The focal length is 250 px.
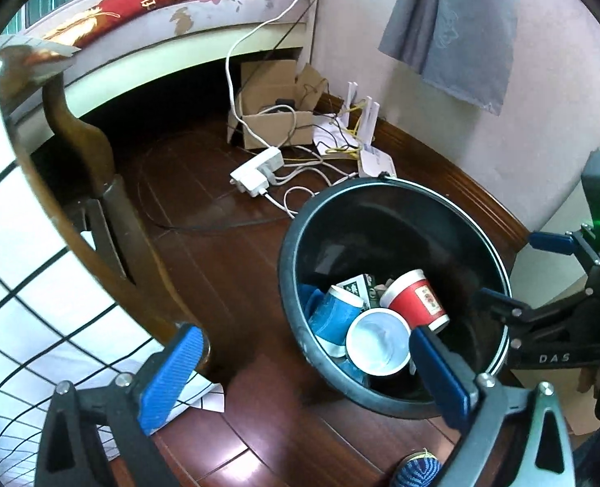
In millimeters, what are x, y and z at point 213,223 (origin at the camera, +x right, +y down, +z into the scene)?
(-187, -45, 524)

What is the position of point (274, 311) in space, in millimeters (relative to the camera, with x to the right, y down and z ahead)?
(-45, 118, 422)

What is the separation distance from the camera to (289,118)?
0.627m

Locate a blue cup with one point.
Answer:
[335, 316]

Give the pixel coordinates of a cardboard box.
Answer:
(270, 112)

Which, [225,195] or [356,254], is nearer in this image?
[356,254]

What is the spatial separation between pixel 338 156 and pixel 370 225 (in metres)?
0.407

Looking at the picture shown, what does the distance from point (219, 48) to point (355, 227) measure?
25.03 inches

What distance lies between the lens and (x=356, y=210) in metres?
0.282

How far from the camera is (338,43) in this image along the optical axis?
0.638m

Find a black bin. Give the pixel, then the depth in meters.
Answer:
[393,185], 0.261 meters

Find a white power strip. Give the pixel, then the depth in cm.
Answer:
[257, 171], 54.6 cm

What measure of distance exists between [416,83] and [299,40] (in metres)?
0.425

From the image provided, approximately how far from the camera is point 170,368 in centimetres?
7.8

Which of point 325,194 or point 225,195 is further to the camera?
point 225,195

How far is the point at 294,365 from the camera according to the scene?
0.371 meters

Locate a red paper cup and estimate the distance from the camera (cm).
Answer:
[417,300], 27.9 cm

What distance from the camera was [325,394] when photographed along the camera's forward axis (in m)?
0.345

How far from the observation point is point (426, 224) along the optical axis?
0.930ft

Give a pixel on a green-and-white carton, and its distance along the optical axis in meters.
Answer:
(358, 286), 0.362 meters

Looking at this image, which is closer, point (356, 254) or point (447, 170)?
point (356, 254)

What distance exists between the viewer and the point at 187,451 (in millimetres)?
265

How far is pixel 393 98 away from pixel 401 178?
0.267 metres
